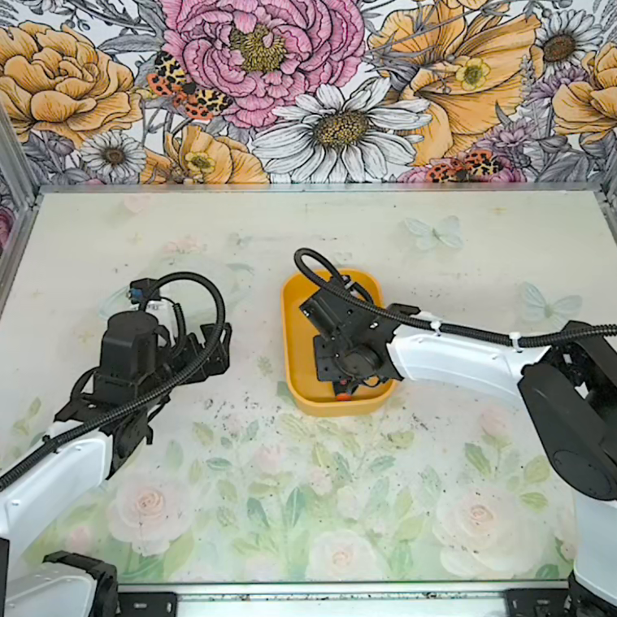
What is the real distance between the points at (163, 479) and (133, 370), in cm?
27.8
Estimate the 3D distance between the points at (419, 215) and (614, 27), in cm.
45.8
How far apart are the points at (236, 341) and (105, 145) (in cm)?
48.3
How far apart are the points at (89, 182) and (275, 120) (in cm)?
41.9
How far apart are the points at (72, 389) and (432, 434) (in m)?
0.518
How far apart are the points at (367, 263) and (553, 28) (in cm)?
50.3
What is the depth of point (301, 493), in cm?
86.0
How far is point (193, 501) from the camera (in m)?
0.855
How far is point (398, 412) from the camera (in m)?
0.935
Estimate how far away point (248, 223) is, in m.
1.188
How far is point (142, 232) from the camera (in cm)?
117.7
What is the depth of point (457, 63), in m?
1.066
